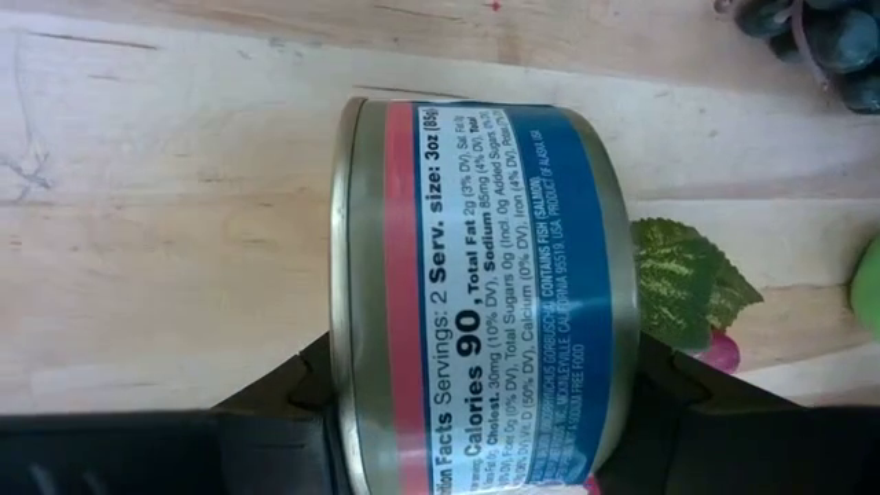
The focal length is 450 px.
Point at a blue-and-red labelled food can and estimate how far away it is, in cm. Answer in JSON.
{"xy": [484, 304], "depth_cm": 6.1}
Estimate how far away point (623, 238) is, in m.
0.067
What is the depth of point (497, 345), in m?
0.062
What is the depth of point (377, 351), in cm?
6.0
